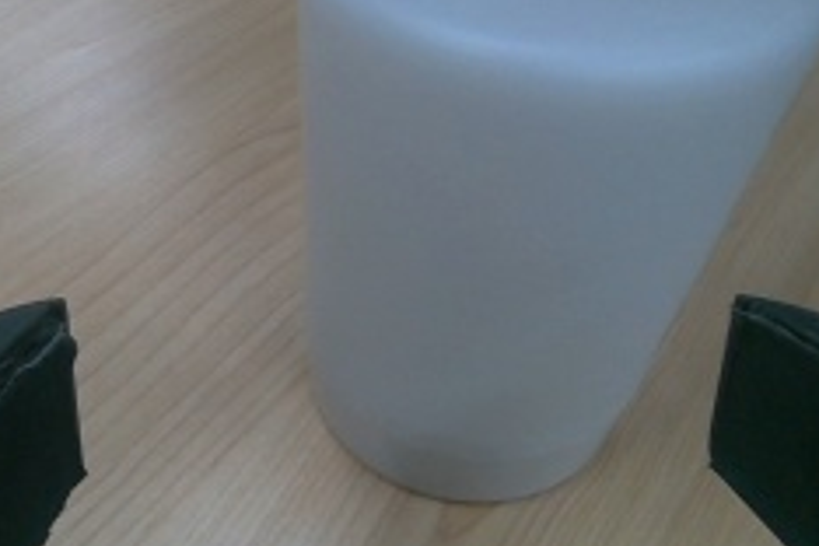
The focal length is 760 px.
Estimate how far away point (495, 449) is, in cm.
16.0
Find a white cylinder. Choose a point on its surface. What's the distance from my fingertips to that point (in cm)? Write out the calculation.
Where the fingertips would meet: pixel (381, 334), depth ≈ 11.2 cm
White cylinder: pixel (565, 19), depth ≈ 10.1 cm
Forward = object depth - fingertip depth = 10.1 - 11.2 = -1.1 cm
Right of the fingertips ≈ 2.4 cm
Down from the fingertips ≈ -4.3 cm
Straight-line distance = √(forward² + right² + down²) = √((-1.1)² + 2.4² + (-4.3)²) = 5.0 cm
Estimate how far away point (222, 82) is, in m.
0.290
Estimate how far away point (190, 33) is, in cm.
31.2
